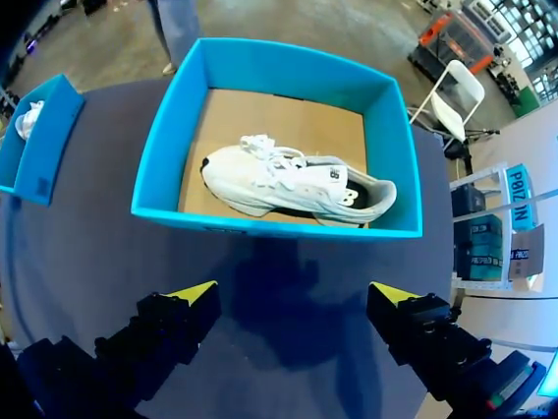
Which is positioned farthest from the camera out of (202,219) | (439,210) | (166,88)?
(439,210)

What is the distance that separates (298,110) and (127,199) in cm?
38.3

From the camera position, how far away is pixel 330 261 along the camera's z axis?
1.168 ft

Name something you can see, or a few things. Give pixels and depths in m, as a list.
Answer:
- white shoe (291, 190): 0.260 m

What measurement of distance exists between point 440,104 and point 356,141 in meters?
1.41

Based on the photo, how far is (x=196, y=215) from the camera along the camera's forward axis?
198mm

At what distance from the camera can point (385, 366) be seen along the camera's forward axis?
0.33 metres

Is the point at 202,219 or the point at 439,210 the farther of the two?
the point at 439,210

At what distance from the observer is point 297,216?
0.35 metres

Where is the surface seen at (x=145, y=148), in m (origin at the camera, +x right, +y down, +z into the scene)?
(-0.159, -0.072, 0.202)

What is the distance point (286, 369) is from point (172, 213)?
0.34 metres

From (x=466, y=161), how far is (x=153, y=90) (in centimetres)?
275.6

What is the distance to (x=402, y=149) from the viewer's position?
0.949 ft

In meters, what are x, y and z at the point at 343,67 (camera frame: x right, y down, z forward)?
(0.110, -0.256, 0.295)

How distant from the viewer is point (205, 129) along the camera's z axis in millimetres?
357

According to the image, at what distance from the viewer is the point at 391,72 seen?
5.317 ft

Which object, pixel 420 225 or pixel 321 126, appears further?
pixel 321 126

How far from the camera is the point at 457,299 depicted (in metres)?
1.26
